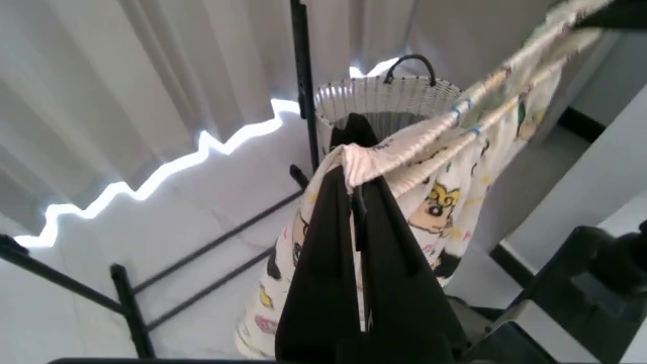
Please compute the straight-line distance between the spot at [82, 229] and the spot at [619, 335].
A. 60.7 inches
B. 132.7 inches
A. 60.7 inches
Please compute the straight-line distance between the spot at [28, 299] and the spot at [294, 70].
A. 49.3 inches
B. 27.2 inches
A. 49.3 inches
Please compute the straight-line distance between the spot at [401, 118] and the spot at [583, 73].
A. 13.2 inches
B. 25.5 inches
B. 25.5 inches
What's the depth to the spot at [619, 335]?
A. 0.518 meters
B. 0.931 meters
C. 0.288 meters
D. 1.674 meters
A. 0.518 meters
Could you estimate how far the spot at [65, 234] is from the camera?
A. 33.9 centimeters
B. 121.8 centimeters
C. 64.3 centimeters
B. 121.8 centimeters
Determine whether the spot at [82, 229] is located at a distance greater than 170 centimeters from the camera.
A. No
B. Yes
A. No
